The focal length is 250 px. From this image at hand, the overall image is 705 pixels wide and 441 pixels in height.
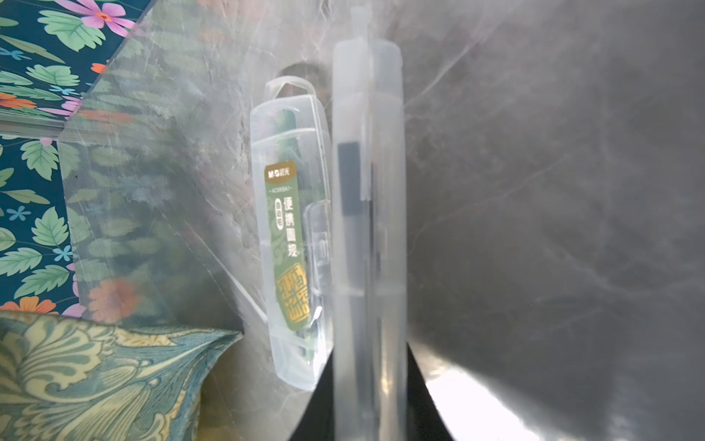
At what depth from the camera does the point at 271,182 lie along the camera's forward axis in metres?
0.11

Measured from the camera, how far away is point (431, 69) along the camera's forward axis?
0.289ft

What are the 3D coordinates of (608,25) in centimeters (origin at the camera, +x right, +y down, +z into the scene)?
(6.4, -4.6, 6.3)

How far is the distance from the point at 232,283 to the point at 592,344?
190mm

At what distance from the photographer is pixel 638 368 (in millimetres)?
66

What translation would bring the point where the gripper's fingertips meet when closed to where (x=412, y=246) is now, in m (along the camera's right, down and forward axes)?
(0.020, -0.039, 0.003)

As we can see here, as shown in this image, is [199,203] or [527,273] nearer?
[527,273]

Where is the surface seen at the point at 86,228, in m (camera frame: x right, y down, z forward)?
(-0.472, 0.021, 0.422)

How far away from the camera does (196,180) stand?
19.2 centimetres

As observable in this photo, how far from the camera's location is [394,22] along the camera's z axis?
0.09 m

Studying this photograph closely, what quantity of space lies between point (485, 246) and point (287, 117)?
9.3 centimetres

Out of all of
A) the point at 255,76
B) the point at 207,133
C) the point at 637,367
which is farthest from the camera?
the point at 207,133

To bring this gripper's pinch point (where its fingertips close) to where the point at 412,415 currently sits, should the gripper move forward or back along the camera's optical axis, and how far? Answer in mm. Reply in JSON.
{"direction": "back", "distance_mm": 33}

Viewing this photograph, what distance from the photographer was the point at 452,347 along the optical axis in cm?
9.3

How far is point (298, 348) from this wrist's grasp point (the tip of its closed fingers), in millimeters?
38

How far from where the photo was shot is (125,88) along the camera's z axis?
25.9 cm

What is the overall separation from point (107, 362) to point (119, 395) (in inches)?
0.79

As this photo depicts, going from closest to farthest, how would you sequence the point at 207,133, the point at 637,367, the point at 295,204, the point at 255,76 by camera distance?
the point at 637,367 < the point at 295,204 < the point at 255,76 < the point at 207,133

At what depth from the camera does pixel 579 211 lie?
0.07 metres

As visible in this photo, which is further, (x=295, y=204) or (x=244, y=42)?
(x=244, y=42)

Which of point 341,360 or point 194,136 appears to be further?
point 194,136

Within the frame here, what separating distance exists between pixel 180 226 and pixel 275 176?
0.16 metres

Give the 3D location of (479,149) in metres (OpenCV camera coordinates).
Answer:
(0.039, -0.020, 0.082)

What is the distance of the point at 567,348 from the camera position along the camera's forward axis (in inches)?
2.90

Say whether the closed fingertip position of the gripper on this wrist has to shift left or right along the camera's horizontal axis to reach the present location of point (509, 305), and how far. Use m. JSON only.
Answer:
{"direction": "right", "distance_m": 0.048}

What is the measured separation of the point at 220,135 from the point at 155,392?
14.9 centimetres

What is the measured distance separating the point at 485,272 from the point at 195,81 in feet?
0.72
